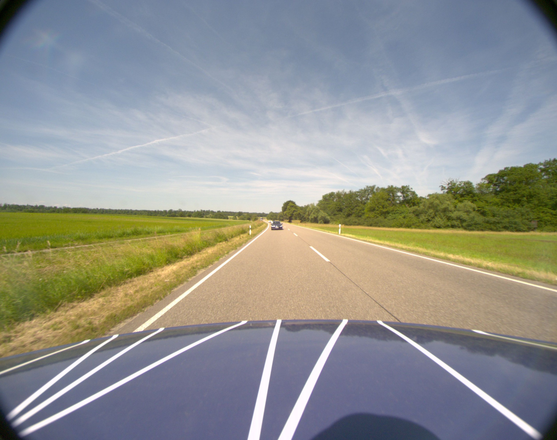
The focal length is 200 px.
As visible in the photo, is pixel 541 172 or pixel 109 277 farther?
pixel 541 172

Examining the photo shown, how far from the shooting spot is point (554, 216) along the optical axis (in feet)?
198

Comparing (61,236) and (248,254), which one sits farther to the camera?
(61,236)

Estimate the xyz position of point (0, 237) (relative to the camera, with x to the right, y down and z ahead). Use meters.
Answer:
(-13.55, 0.74, 9.50)

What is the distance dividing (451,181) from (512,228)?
2588 cm

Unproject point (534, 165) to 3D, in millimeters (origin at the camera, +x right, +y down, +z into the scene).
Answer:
(89621, -19904, 68733)

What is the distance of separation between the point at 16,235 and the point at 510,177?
11236 centimetres

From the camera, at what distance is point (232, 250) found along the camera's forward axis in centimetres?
1112

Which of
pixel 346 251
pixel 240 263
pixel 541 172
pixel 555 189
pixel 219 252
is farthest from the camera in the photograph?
pixel 541 172

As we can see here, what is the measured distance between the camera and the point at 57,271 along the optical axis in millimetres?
5253

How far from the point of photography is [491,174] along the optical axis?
77.1m

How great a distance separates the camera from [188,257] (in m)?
9.53

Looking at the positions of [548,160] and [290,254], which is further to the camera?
[548,160]

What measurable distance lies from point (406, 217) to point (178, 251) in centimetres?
8797

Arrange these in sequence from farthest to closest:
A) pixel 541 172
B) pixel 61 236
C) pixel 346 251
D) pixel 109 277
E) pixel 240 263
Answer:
1. pixel 541 172
2. pixel 61 236
3. pixel 346 251
4. pixel 240 263
5. pixel 109 277

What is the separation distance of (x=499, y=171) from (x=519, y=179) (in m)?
11.3

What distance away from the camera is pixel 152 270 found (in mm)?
6818

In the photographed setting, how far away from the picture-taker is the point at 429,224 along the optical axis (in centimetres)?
7082

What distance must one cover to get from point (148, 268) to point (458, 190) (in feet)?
327

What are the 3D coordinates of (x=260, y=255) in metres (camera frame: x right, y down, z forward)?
(-0.92, 1.61, 9.56)

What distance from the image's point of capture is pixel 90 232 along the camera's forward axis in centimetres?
1435

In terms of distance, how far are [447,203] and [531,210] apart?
24774 mm

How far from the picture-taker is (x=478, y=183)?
7242cm
